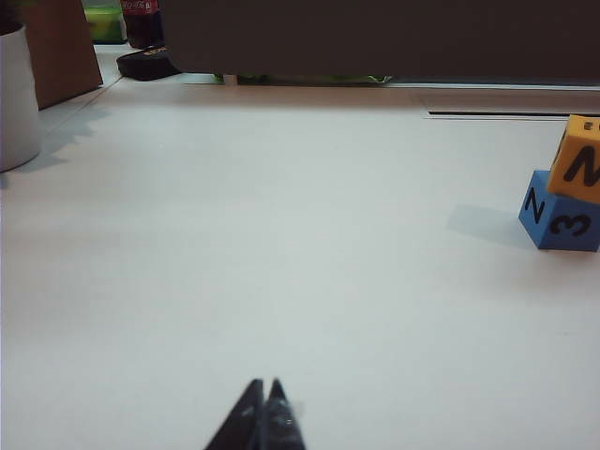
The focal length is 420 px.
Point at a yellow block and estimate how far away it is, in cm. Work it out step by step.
Pixel: (574, 178)
Endpoints: (572, 197), (583, 118)
Span in pixels = sqrt((583 - 572)^2 + (197 - 118)^2) = 80 px
Actual span: about 6.4 cm
Distance from the camera = focal length * actual span / span in pixels = 420 * 6.4 / 80 = 33.6 cm
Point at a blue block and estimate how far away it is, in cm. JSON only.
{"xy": [559, 222], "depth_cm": 34.9}
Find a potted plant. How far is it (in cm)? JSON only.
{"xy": [20, 121], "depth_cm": 45.4}
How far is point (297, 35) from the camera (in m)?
0.684
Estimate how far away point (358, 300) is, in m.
0.309
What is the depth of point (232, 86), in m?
0.737
